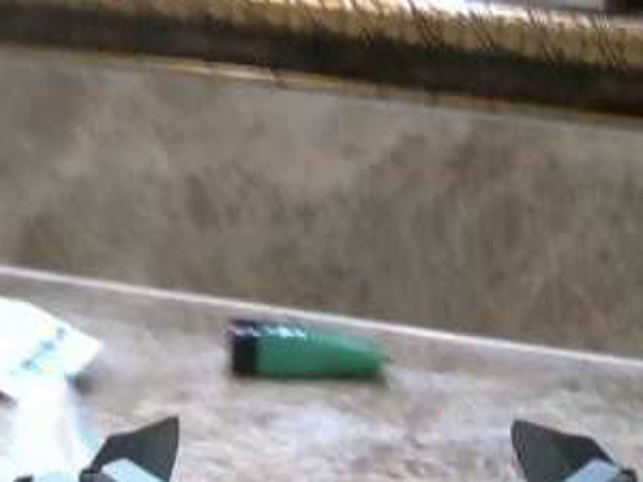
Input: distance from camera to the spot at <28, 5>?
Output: 0.486 m
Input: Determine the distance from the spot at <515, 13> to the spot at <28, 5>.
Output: 0.335 m
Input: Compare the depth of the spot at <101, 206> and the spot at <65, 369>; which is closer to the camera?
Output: the spot at <65, 369>
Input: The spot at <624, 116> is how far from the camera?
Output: 0.465 m
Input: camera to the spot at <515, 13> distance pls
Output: 0.445 m
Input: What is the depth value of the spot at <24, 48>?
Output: 0.501 m
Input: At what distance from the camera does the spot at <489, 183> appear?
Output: 0.482 m
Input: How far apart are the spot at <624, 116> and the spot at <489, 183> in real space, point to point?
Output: 0.094 m
